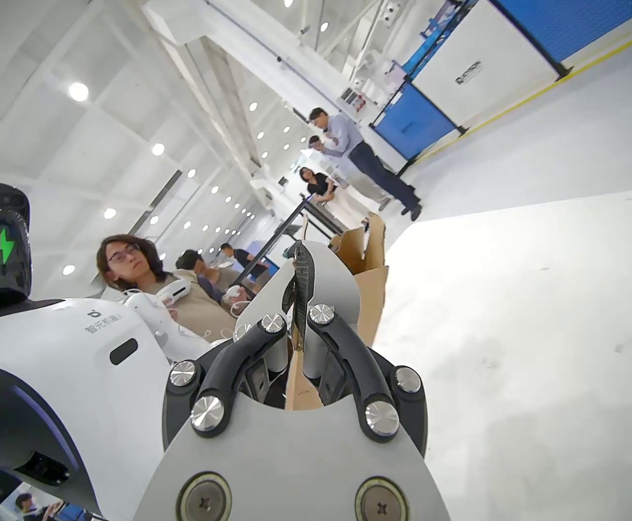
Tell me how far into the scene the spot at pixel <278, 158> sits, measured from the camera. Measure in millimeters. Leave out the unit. 5586
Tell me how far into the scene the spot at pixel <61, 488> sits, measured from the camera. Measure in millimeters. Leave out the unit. 276
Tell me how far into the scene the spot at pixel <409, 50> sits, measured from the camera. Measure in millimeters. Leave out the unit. 4159
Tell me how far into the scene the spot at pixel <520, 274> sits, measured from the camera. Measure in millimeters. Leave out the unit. 359
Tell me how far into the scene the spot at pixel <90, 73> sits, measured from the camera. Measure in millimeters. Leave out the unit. 2365
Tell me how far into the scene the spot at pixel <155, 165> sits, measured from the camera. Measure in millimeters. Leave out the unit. 3873
